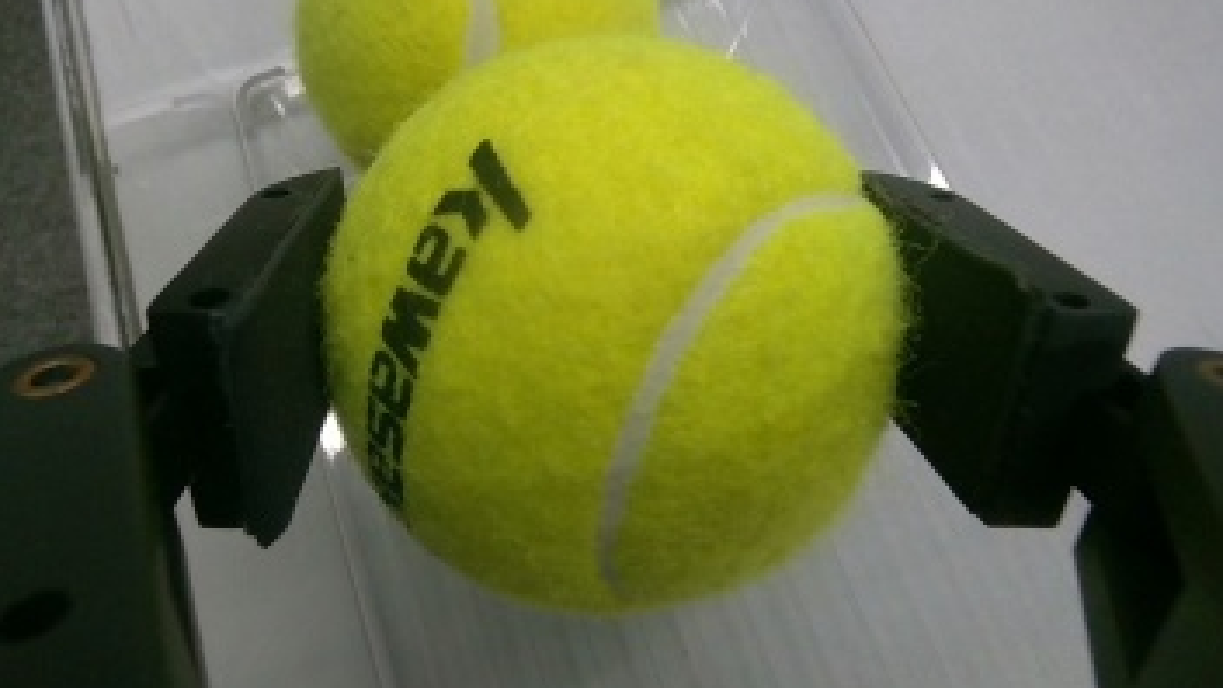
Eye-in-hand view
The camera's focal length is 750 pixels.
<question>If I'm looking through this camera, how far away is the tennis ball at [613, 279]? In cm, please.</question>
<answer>About 7.2 cm.</answer>
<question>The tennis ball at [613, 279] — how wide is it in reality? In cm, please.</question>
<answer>About 6.6 cm.</answer>
